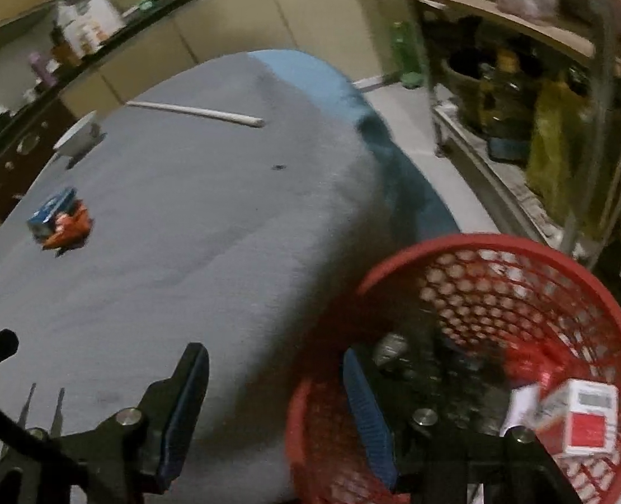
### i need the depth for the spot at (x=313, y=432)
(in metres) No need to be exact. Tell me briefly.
Measured from the camera, the spot at (x=313, y=432) is 0.20m away.

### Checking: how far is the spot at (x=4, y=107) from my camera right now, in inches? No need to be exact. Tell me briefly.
The distance from the camera to the spot at (x=4, y=107) is 43in.

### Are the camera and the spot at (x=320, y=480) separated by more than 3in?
yep

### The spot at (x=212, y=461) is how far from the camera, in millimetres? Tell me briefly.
The estimated depth of the spot at (x=212, y=461) from the camera is 162mm.

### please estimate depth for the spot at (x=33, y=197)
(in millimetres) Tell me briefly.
The camera is separated from the spot at (x=33, y=197) by 577mm.

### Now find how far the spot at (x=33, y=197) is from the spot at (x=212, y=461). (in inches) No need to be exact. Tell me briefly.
The Euclidean distance from the spot at (x=212, y=461) to the spot at (x=33, y=197) measures 29in.

